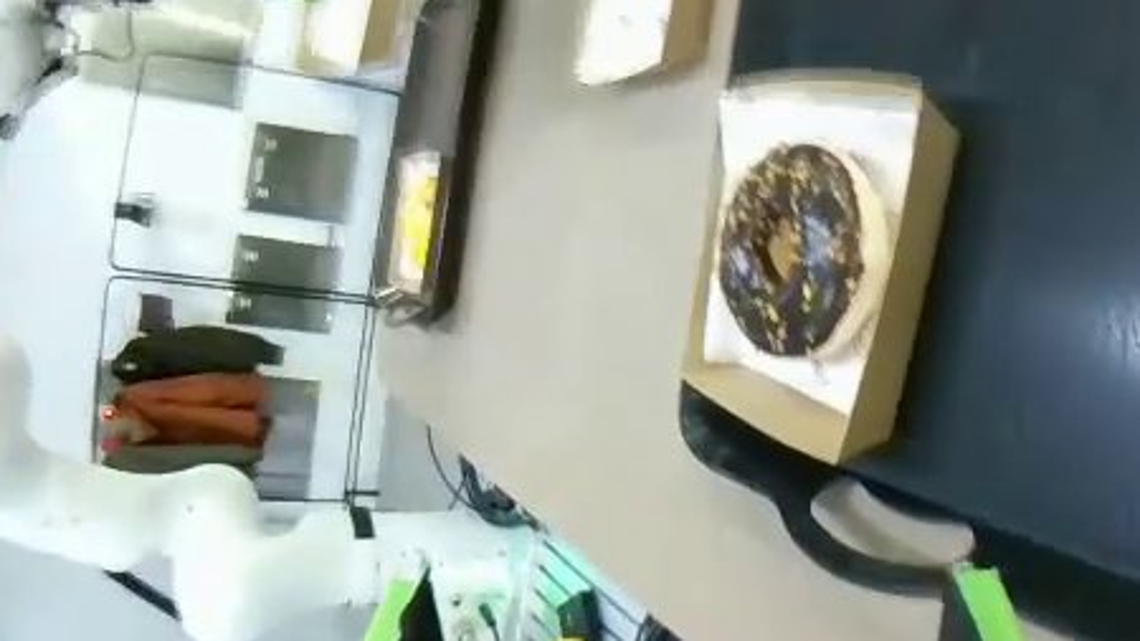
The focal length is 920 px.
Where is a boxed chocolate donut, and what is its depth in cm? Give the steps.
Location: (829, 191)
Edges: (791, 443), (847, 75)
Size in the image = √((847 - 791)² + (443 - 75)²) = 372 px
Physical size ≈ 15.4 cm
Distance = focal length × physical size / size in the image = 920 × 15.4 / 372 = 38.1 cm
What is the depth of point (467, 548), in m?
1.03
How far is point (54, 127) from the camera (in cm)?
356.1
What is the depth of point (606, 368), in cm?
59.9
